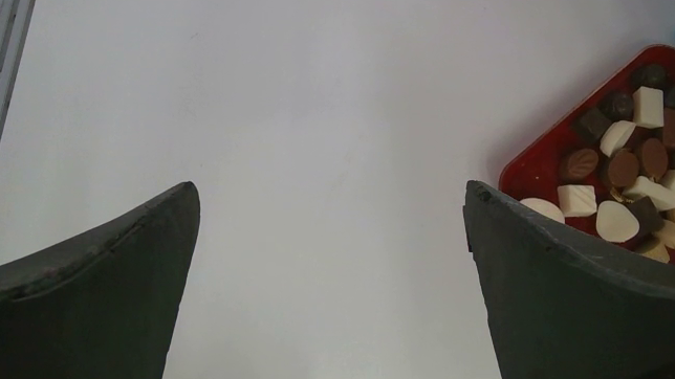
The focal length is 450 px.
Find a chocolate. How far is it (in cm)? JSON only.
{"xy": [579, 163], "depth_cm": 39.4}
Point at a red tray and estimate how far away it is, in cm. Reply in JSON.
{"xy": [528, 181], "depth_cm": 39.9}
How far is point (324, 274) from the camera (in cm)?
37.5
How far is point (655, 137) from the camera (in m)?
0.412
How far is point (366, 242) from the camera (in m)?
0.384
